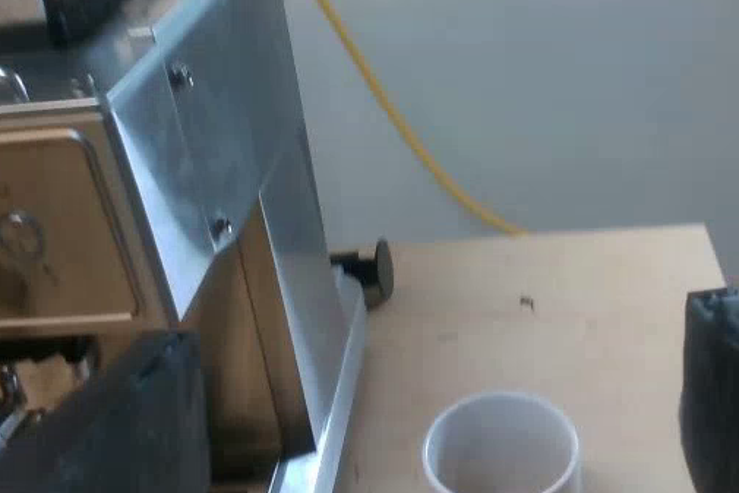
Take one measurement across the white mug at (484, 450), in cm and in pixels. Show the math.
True size ≈ 8.0 cm
Edges: (423, 450), (578, 450)
Apparent size = 578 − 423 = 155 px
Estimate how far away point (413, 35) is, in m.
1.220
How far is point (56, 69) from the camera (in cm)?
35.4
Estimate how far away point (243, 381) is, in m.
0.516
